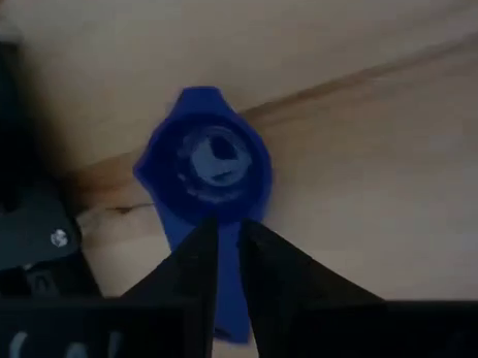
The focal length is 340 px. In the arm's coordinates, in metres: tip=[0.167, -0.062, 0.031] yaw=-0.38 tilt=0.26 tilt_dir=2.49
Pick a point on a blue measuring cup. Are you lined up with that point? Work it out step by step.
Blue measuring cup: pixel (209, 166)
Going straight down, the gripper lands at: (243, 201)
Error right in the picture ≈ -0.016 m
Error up in the picture ≈ 0.013 m
Picture right, in the arm's axes = (cos(yaw), sin(yaw)) = (cos(-0.38), sin(-0.38)) = (0.929, -0.371)
Picture up, in the arm's axes = (-sin(yaw), cos(yaw)) = (0.371, 0.929)
Move = error right × picture right + error up × picture up = -0.016 × (0.929, -0.371) + 0.013 × (0.371, 0.929) = (-0.010, 0.018) m
Target = tip + move = (0.167, -0.062) + (-0.010, 0.018) = (0.157, -0.044) m
Distance to move = √((-0.010)² + 0.018²) = 0.021 m
Lined up (within 0.02 m)? 0.021 ≥ 0.02, so no
